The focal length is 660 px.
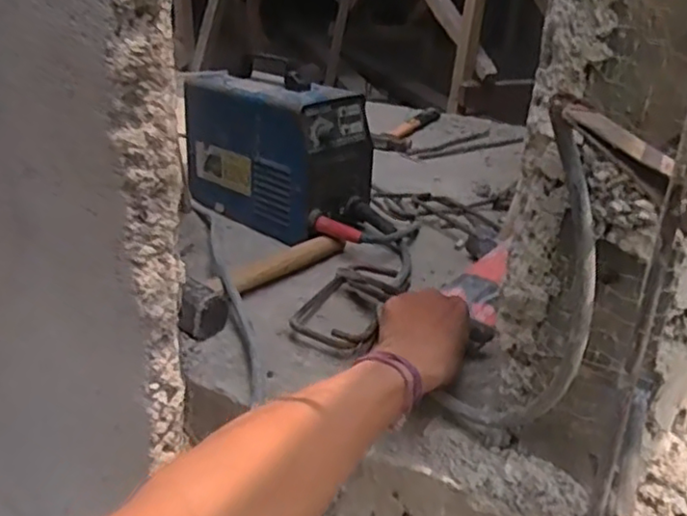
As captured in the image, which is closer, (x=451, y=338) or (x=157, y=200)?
(x=157, y=200)

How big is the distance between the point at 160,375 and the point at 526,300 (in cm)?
26.6

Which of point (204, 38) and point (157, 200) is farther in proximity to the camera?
point (204, 38)

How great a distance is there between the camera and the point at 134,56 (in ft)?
1.24

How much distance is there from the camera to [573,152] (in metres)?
0.40

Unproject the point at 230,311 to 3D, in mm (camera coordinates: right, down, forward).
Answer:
(-124, 57, 722)

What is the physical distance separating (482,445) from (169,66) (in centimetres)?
37.2

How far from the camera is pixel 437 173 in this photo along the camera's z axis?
4.112ft

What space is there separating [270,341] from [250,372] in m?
0.08

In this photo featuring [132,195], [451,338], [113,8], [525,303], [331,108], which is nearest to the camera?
[113,8]

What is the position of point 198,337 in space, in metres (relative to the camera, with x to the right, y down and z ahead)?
(-0.152, 0.081, 0.685)

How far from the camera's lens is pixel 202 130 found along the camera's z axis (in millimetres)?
995

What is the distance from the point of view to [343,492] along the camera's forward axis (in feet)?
1.94

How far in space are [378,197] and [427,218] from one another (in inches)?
3.30

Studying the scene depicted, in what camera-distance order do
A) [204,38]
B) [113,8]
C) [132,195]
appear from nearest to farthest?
1. [113,8]
2. [132,195]
3. [204,38]

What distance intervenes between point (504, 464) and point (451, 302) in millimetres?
141

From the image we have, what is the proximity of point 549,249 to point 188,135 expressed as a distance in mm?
714

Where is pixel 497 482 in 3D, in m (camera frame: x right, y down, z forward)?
(0.117, 0.170, 0.520)

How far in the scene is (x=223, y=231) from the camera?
929 mm

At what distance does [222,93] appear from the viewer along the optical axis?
93.7 cm

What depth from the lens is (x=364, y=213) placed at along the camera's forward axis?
3.118 ft

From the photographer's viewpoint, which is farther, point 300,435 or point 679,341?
point 679,341

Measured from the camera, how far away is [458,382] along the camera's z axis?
61.3cm
